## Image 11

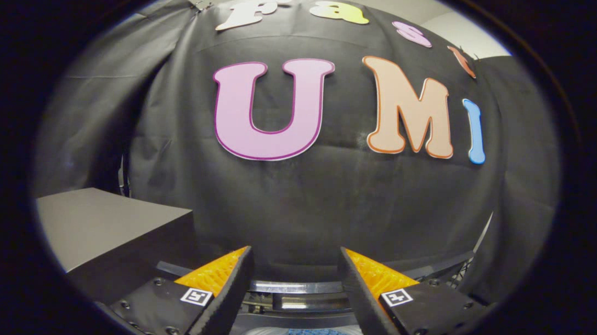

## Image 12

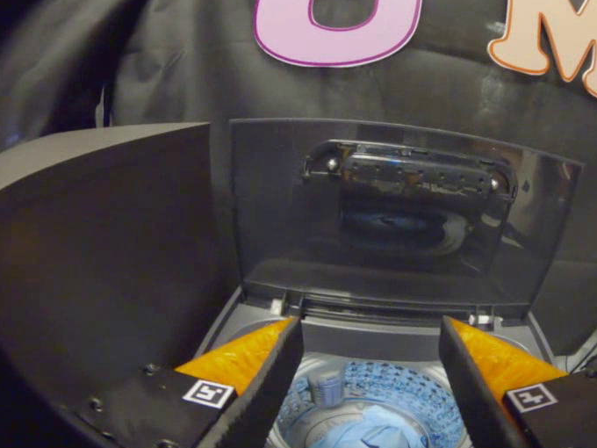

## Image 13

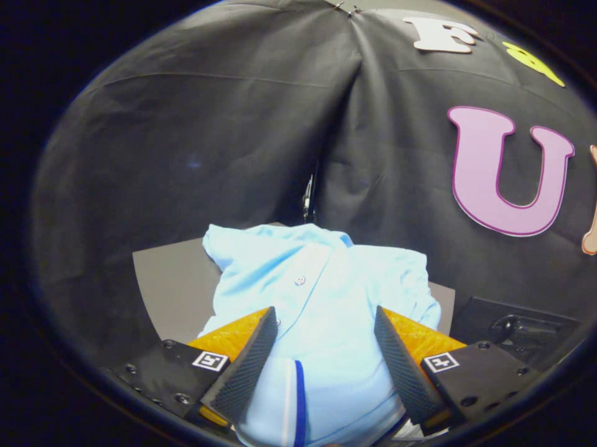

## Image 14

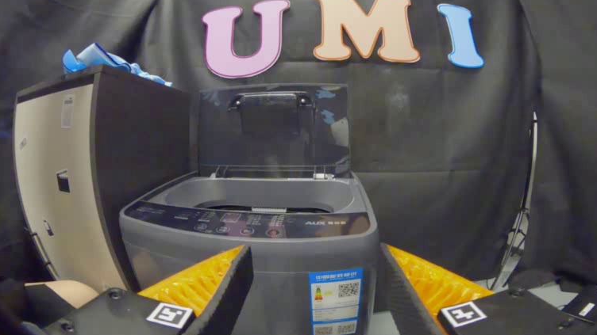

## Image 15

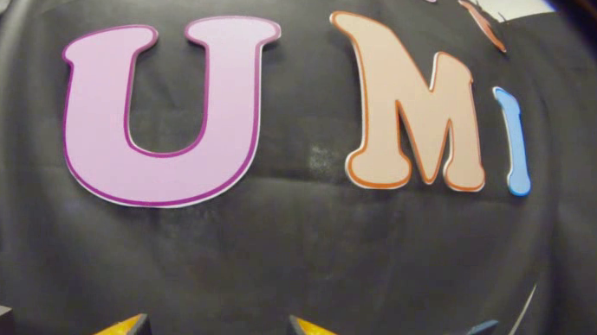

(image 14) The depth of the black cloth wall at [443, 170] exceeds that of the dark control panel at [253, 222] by 40 cm.
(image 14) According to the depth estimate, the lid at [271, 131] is 54 cm from the camera.
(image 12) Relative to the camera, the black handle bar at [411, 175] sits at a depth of 21 cm.
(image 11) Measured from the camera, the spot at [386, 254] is 41 cm away.
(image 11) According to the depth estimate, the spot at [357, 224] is 40 cm from the camera.
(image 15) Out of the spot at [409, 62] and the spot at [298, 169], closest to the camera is the spot at [298, 169].
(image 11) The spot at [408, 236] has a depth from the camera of 40 cm.
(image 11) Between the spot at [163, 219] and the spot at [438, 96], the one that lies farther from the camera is the spot at [438, 96].
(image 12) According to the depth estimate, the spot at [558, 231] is 20 cm from the camera.
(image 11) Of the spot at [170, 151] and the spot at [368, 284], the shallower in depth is the spot at [368, 284].
